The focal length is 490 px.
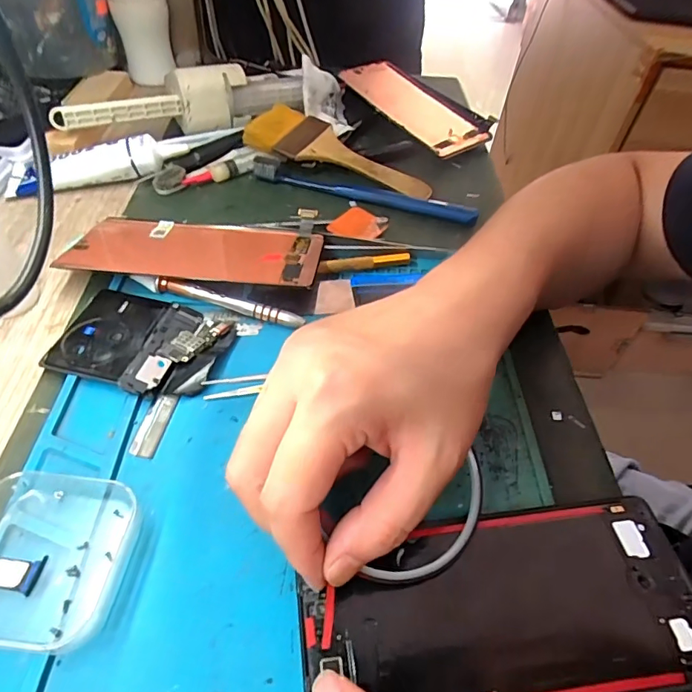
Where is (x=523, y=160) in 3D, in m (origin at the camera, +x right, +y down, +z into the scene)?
(0.451, -0.472, 1.232)

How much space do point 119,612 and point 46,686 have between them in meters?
0.030

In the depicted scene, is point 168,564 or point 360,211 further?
point 360,211

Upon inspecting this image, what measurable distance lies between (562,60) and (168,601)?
123.3cm

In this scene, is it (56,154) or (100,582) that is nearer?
(100,582)

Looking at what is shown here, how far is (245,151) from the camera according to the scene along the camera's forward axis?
413 millimetres

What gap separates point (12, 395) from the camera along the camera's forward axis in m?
0.260

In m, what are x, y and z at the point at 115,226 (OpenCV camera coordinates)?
(-0.158, -0.082, 0.333)

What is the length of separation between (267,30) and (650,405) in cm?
120.6

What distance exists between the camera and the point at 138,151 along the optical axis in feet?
1.237

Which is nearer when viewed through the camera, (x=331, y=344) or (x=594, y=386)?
(x=331, y=344)

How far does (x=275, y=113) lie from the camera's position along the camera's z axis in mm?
418

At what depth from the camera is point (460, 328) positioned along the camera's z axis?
189mm

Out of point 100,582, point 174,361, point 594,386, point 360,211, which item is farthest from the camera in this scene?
point 594,386

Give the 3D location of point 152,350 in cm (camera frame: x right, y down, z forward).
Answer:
(-10.7, 0.3, 26.9)

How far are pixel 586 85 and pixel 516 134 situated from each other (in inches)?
7.06

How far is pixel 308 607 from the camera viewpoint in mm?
191

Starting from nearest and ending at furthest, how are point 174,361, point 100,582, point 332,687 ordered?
point 332,687 → point 100,582 → point 174,361

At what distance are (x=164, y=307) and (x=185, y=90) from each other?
225mm

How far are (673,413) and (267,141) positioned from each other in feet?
4.081

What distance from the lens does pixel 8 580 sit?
19.0 cm

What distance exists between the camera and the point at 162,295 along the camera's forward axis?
30.0cm

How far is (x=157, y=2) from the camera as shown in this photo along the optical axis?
47.3 cm
